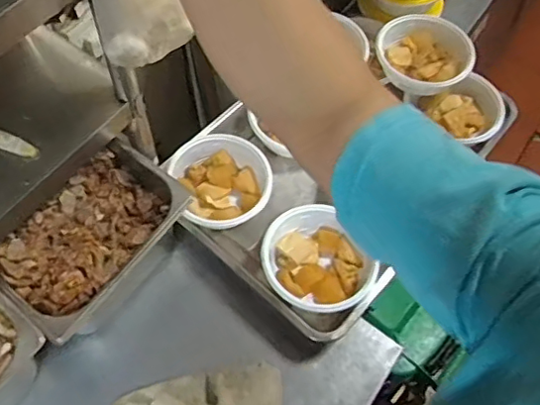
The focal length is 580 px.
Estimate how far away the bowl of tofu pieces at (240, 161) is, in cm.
96.8
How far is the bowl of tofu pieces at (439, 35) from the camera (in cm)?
107.8
